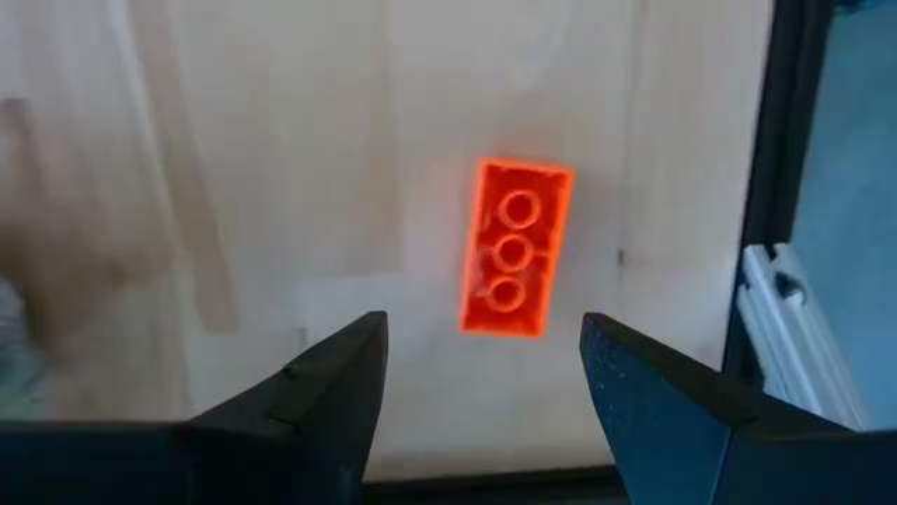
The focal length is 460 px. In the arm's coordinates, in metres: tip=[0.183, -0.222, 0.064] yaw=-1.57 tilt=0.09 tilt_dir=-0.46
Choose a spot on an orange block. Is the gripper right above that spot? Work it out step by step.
Orange block: at (519, 218)
Where the gripper would land: (471, 257)
Error right in the picture ≈ 0.018 m
Error up in the picture ≈ 0.015 m
Picture right, in the arm's axes = (cos(yaw), sin(yaw)) = (cos(-1.57), sin(-1.57)) = (0.001, -1.000)
Picture up, in the arm's axes = (-sin(yaw), cos(yaw)) = (1.000, 0.001)
Move = error right × picture right + error up × picture up = 0.018 × (0.001, -1.000) + 0.015 × (1.000, 0.001) = (0.015, -0.018) m
New position = tip + move = (0.183, -0.222) + (0.015, -0.018) = (0.198, -0.240) m
Length of the move = √(0.015² + (-0.018)²) = 0.023 m
Lined up (within 0.02 m)? 0.023 ≥ 0.02, so no
